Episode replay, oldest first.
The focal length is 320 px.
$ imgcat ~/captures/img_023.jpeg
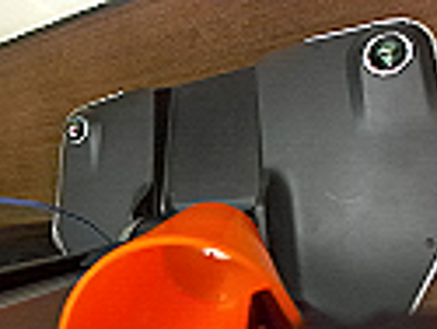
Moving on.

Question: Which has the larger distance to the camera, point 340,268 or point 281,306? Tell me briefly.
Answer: Point 340,268 is further away.

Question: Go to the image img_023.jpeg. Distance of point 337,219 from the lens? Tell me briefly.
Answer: Approximately 39.2cm.

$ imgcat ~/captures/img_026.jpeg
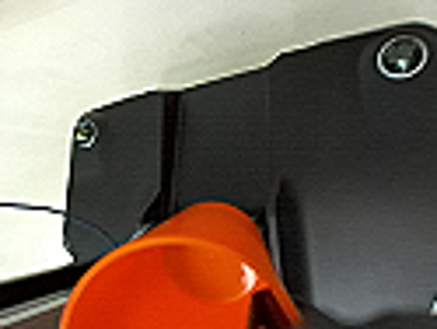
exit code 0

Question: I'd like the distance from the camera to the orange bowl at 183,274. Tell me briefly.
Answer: 16.5cm.

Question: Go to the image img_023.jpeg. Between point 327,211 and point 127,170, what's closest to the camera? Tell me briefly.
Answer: Point 327,211 is nearer the lens.

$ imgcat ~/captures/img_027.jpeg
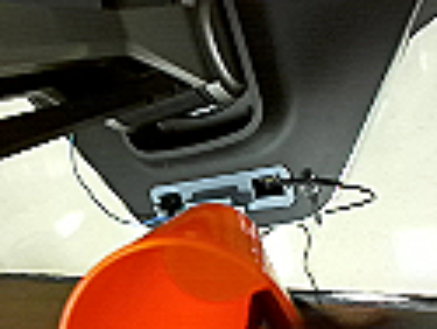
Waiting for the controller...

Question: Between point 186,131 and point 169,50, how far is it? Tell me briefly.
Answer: The distance is about 20.8cm.

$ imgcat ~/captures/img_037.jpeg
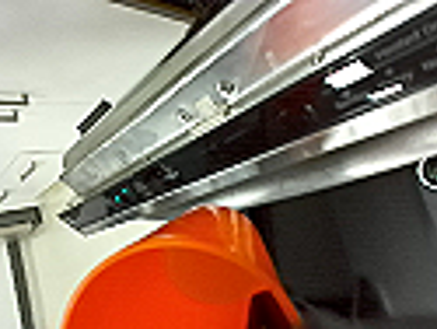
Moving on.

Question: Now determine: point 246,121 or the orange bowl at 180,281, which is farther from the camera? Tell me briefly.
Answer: Point 246,121 is the more distant one.

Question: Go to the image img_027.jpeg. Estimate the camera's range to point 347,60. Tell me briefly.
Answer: 33.5cm or so.

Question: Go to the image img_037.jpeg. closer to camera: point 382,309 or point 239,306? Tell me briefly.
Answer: point 239,306

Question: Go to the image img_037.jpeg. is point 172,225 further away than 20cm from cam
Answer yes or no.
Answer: No.

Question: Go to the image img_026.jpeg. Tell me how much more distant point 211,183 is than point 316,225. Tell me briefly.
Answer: Point 211,183 is 12.1cm farther back.

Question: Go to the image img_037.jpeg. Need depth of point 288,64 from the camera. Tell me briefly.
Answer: Approximately 21.3cm.

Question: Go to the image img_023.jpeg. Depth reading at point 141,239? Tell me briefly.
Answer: It's 12.9cm away.

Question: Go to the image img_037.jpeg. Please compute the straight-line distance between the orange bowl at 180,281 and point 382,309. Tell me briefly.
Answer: I'd say 46.5cm.

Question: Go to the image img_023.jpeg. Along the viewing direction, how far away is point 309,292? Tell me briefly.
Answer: 38.5cm from the camera.

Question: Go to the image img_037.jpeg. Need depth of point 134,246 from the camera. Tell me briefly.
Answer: I'd say 11.6cm.

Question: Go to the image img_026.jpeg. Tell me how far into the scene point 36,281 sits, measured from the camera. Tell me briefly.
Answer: Roughly 25.1cm.

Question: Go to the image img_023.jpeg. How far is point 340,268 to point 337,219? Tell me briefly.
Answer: roughly 5.9cm

